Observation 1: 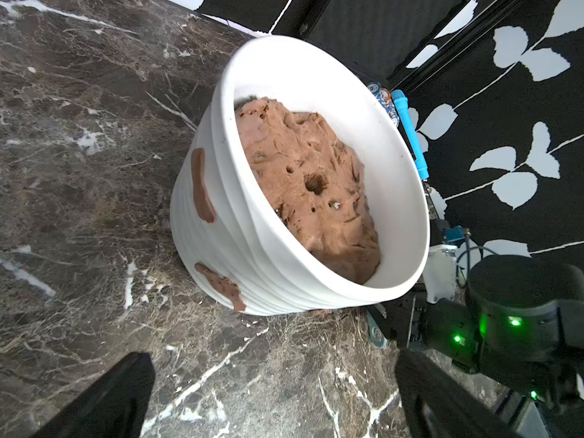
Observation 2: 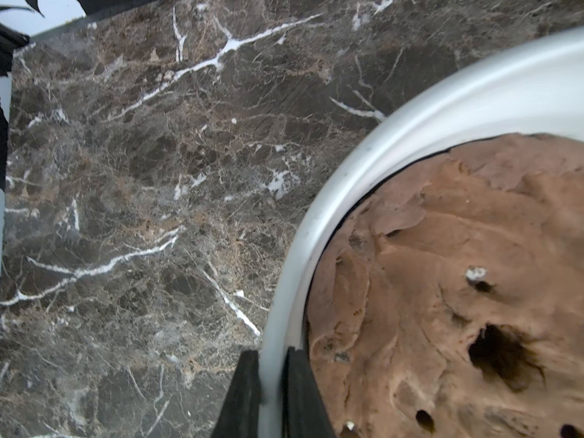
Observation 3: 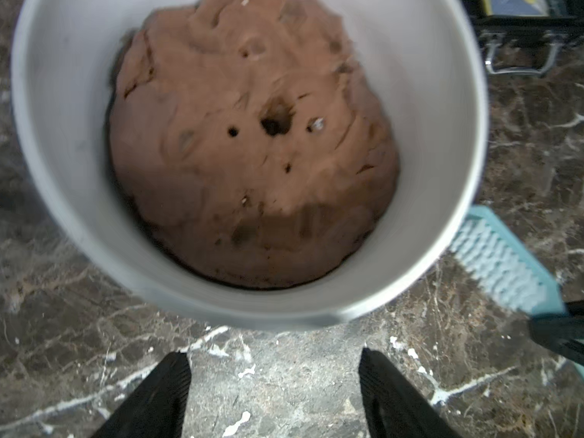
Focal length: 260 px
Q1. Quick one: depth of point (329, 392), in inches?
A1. 10.5 inches

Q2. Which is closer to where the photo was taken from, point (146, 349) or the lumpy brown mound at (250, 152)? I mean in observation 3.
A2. the lumpy brown mound at (250, 152)

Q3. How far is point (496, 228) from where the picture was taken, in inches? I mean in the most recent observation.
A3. 6.6 inches

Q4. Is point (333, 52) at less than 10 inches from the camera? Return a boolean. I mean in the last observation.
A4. true

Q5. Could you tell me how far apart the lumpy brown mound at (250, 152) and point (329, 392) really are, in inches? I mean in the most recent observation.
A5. 9.6 inches

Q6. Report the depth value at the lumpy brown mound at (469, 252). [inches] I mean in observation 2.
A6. 4.3 inches

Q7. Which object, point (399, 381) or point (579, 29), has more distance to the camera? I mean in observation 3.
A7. point (579, 29)

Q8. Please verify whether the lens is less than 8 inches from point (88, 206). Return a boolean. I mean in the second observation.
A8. false

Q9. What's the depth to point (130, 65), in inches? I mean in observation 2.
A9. 12.3 inches

